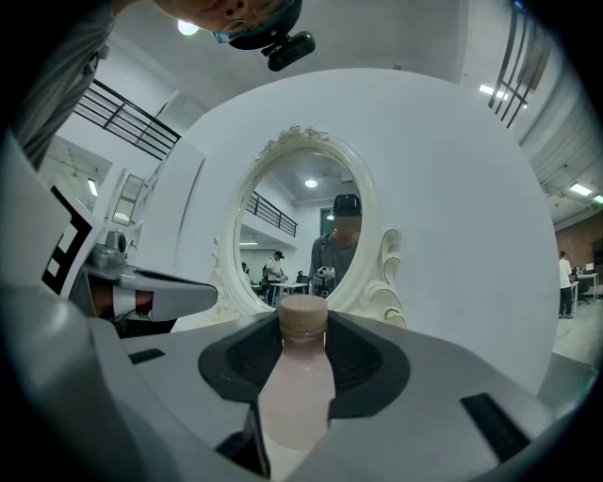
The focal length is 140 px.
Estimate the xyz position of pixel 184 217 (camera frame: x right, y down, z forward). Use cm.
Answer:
(-79.3, -15.4, 77.4)

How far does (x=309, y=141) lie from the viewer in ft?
1.45

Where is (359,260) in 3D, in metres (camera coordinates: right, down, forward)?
(0.121, 0.042, 0.298)

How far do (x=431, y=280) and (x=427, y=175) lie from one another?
270 mm

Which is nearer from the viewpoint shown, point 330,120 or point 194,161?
point 330,120

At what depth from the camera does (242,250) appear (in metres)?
0.49

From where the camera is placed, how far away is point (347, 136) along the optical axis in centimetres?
40.4

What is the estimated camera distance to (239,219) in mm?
526

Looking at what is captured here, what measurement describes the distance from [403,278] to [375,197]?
0.644 ft

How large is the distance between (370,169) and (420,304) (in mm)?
350

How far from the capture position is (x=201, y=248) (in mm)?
599

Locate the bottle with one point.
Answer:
[299, 381]

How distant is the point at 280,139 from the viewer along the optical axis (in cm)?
47.6

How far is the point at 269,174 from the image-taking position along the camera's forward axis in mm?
532

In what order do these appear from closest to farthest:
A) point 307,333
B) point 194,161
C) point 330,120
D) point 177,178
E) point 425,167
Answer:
point 307,333
point 425,167
point 330,120
point 177,178
point 194,161

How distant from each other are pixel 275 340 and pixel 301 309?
3.2cm

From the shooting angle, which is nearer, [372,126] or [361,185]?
[361,185]

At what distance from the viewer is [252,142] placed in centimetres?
61.8
